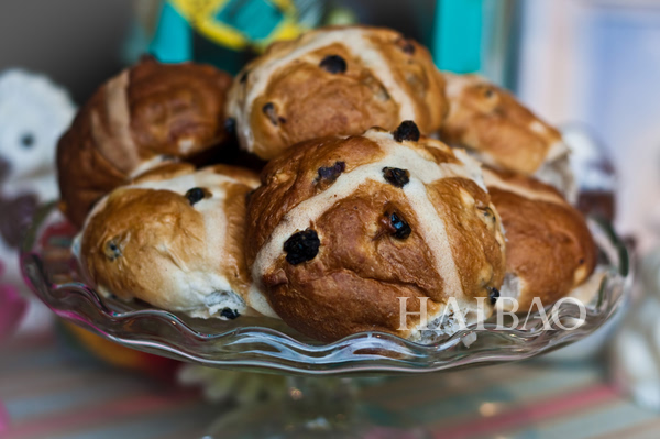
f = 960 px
- Give the depth of the stack of buns relative to the camera. Answer in cm. Number only.
= 33.5
- How far off is the scalloped glass plate rim from whoever took this picture, in cm? Number only.
= 31.8
- Am I right that the spot at (272, 70) is closer to the camera than the spot at (451, 339), or not?
= no
- Please estimate how far the spot at (451, 339) lies from the stack of buns at pixel (322, 189). Answer in cm. Number only.
= 6.8
